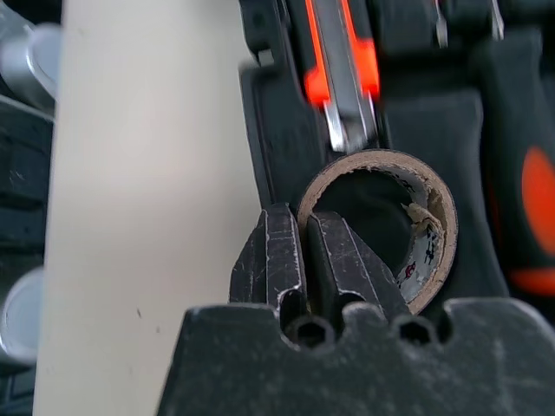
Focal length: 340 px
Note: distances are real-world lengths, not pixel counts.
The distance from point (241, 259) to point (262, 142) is 5.8 cm.
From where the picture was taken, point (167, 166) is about 15.4 cm away.
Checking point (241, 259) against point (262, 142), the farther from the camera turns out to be point (262, 142).
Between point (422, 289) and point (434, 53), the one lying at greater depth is point (434, 53).
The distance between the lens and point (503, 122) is 11.3 cm.
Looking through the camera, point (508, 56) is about 11.8 cm away.
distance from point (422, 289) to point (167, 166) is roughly 11.4 cm
